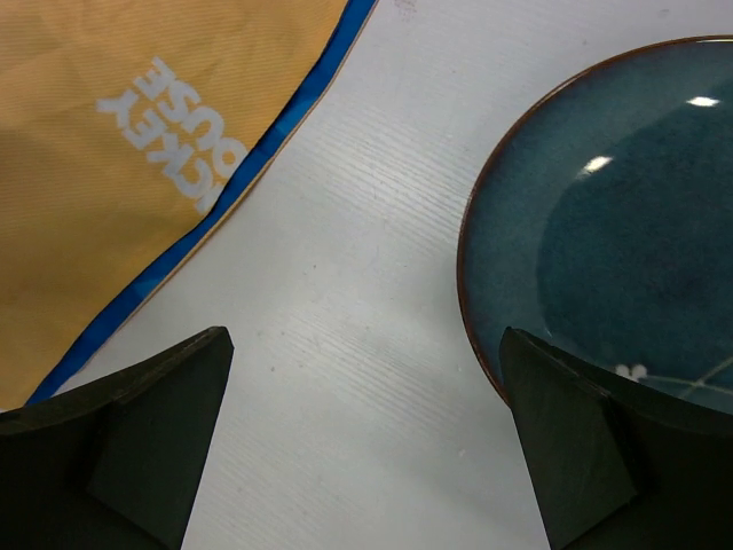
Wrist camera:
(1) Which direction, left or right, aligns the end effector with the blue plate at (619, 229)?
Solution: Right
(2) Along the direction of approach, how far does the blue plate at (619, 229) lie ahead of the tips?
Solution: 3.5 in
